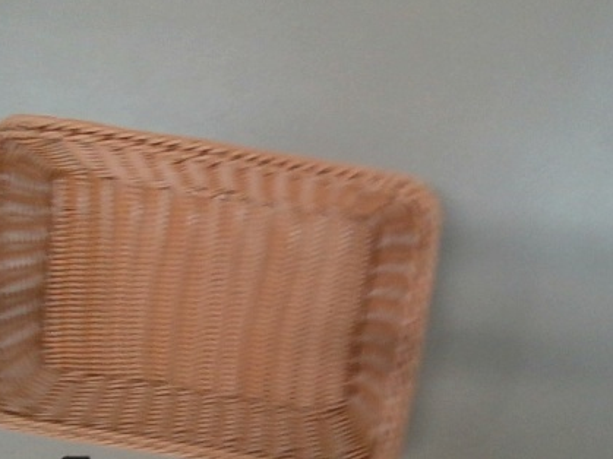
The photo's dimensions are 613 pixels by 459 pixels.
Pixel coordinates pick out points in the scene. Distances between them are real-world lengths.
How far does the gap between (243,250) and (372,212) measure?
0.368 feet

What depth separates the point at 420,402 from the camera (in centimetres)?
49.9

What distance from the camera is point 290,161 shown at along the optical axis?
1.381 feet

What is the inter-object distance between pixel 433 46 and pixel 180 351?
1.093 ft

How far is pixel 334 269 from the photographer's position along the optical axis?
0.482m

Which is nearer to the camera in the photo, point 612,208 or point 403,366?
point 403,366

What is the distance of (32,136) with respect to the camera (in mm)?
418

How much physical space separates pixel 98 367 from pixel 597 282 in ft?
1.452

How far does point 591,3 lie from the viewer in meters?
0.479

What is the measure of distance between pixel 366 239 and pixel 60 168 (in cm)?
25.8

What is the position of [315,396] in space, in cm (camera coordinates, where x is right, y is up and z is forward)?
(0.8, -14.7, 48.8)

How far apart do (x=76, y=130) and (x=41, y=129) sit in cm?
2.6

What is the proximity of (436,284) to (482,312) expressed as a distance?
0.048 meters

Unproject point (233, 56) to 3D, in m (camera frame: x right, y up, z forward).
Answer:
(-0.060, 0.141, 0.475)

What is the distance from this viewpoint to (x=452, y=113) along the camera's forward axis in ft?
1.583

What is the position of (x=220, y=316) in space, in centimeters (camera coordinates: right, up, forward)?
(-7.5, -7.5, 48.4)

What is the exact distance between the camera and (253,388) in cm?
48.7

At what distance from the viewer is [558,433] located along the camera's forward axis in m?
0.503

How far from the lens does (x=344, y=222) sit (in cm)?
47.8

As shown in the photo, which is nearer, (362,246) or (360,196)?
(360,196)
